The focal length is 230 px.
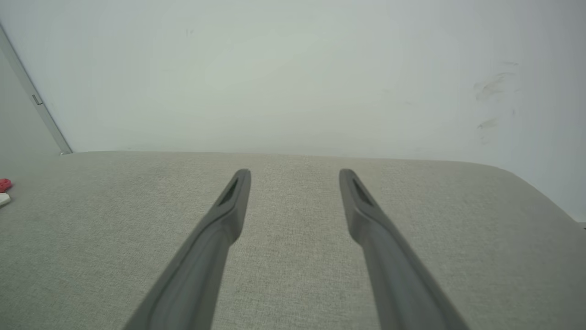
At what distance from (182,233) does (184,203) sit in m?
0.063

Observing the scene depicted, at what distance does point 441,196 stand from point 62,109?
115.3 cm

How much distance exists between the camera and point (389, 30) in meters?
0.485

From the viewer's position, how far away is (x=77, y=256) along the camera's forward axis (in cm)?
26.0

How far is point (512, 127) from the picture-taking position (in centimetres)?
53.2

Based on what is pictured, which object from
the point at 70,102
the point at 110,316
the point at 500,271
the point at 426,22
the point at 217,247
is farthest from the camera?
the point at 70,102

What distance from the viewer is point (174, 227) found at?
11.61 inches

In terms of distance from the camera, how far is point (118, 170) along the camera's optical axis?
443mm

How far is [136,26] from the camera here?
1.861ft

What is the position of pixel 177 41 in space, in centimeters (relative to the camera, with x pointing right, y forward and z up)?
(-29.8, 57.0, 31.5)

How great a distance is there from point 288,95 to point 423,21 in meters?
0.341

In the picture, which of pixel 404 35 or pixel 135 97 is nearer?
pixel 404 35

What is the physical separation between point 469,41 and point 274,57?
1.446 ft

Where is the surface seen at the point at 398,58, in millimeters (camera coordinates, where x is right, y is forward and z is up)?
(246, 508, 239)

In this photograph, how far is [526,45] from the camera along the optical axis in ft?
1.471

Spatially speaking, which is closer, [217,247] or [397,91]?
[217,247]

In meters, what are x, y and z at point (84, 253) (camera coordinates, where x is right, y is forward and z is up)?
(-0.259, 0.264, -0.114)

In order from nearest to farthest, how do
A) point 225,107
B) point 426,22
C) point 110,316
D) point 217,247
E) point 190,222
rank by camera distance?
point 217,247, point 110,316, point 190,222, point 426,22, point 225,107

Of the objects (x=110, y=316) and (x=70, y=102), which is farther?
(x=70, y=102)

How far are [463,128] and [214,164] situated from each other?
608 millimetres

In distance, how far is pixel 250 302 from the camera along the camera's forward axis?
211mm

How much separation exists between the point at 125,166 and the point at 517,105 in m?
0.905

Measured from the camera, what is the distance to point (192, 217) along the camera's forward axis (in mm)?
308
